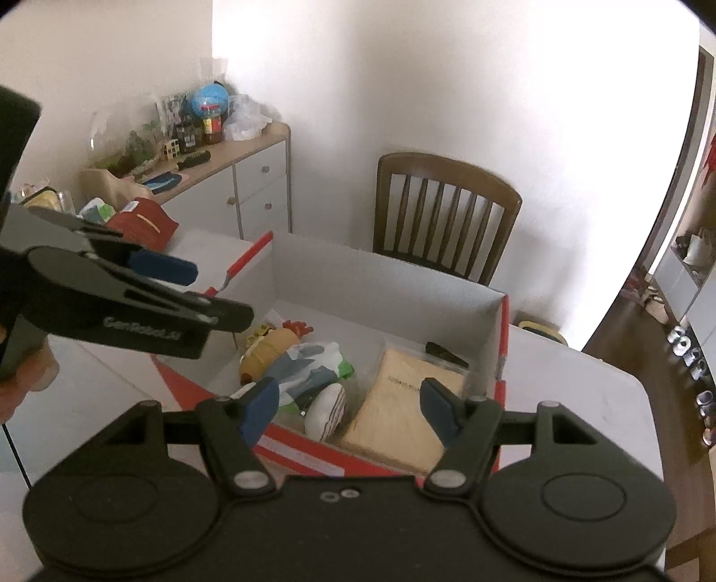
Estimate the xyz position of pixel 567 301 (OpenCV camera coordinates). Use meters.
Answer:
(0.795, -0.014, 1.037)

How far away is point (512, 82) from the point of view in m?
0.685

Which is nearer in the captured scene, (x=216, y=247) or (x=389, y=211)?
(x=216, y=247)

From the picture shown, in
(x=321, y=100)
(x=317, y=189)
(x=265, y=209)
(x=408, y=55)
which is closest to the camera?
(x=408, y=55)

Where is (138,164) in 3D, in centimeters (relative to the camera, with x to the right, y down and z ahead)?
(-58.1, -38.7, 71.8)

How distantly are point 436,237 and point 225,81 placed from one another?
0.964 meters

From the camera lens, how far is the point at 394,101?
0.859 m

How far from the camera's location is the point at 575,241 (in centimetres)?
89.4

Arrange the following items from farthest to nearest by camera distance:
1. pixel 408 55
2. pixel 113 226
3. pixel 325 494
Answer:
pixel 408 55 → pixel 113 226 → pixel 325 494

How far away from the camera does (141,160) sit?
72.5cm

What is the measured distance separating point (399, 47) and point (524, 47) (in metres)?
0.359

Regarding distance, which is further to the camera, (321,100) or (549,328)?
(549,328)

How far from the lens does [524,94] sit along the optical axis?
2.272ft

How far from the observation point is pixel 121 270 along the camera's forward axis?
0.121 meters

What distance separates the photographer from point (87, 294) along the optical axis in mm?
89

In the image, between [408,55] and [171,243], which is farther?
[408,55]

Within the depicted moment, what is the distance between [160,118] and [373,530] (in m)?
1.091

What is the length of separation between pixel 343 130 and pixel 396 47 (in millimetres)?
332

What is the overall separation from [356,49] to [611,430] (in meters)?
1.084

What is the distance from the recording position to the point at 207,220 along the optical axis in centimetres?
80.0

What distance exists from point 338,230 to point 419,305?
91.9 cm

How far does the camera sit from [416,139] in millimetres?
912

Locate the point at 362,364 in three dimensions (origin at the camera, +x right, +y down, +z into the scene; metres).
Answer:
(0.014, 0.067, 0.375)
